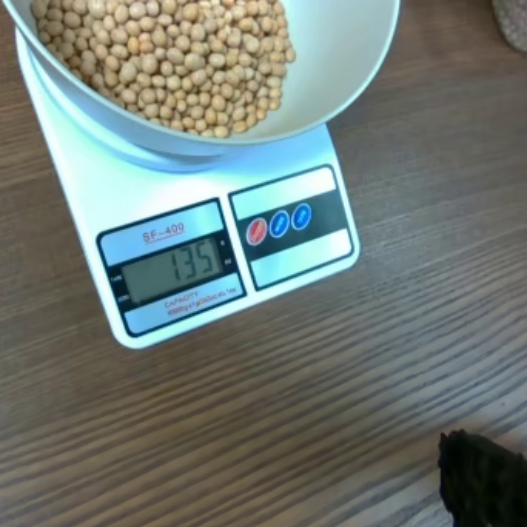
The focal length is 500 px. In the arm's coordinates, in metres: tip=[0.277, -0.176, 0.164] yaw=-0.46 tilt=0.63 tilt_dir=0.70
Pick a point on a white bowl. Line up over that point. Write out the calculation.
White bowl: at (341, 30)
Where the gripper would land: (127, 377)
Offset right in the picture ~ 0.085 m
Offset up in the picture ~ 0.165 m
Picture right, in the arm's axes = (cos(yaw), sin(yaw)) = (cos(-0.46), sin(-0.46)) = (0.896, -0.444)
Picture up, in the arm's axes = (-sin(yaw), cos(yaw)) = (0.444, 0.896)
Move = offset right * picture right + offset up * picture up = 0.085 * (0.896, -0.444) + 0.165 * (0.444, 0.896) = (0.149, 0.110) m
Target = tip + move = (0.277, -0.176) + (0.149, 0.110) = (0.426, -0.066) m
Distance to move = sqrt(0.149**2 + 0.110**2) = 0.185 m
Lined up already (within 0.02 m)? 0.185 >= 0.02, so no
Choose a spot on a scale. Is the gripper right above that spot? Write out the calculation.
Scale: at (211, 233)
Where the gripper would land: (127, 377)
Offset right in the picture ~ 0.038 m
Offset up in the picture ~ 0.076 m
Picture right, in the arm's axes = (cos(yaw), sin(yaw)) = (cos(-0.46), sin(-0.46)) = (0.896, -0.444)
Picture up, in the arm's axes = (-sin(yaw), cos(yaw)) = (0.444, 0.896)
Move = offset right * picture right + offset up * picture up = 0.038 * (0.896, -0.444) + 0.076 * (0.444, 0.896) = (0.068, 0.051) m
Target = tip + move = (0.277, -0.176) + (0.068, 0.051) = (0.345, -0.125) m
Distance to move = sqrt(0.068**2 + 0.051**2) = 0.085 m
Lined up (within 0.02 m)? 0.085 >= 0.02, so no
